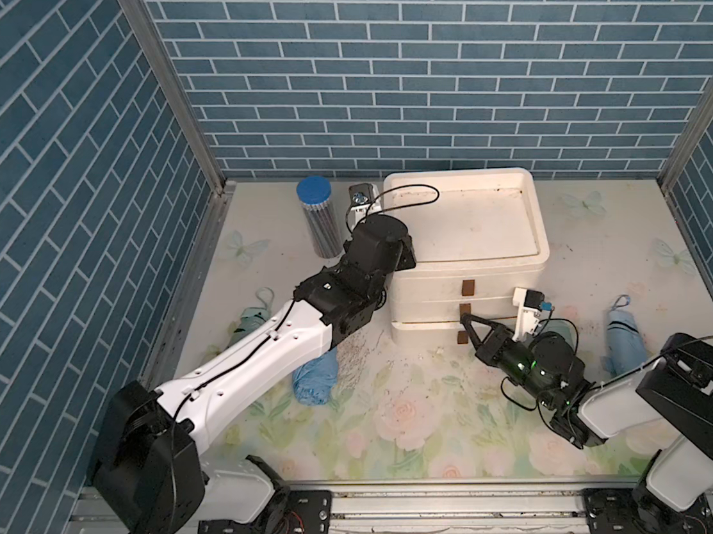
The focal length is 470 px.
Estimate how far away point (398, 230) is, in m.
0.606
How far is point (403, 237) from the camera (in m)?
0.606
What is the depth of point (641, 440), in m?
0.839
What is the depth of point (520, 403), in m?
0.788
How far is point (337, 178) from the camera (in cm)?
128.4
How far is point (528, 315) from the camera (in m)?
0.796
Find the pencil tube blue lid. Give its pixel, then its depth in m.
(314, 192), 0.933 m
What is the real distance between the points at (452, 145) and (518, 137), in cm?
16.5
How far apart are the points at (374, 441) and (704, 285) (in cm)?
78.5
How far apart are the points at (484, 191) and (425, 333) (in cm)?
29.6
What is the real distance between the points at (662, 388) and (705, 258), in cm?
76.1
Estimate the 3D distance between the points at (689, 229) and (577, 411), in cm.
73.8
